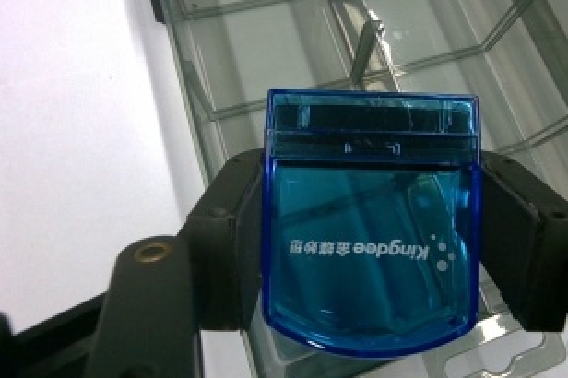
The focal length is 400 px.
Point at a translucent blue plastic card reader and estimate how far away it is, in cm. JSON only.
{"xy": [371, 181], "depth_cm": 8.4}
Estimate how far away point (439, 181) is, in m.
0.084
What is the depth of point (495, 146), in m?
0.170
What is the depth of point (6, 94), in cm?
15.7
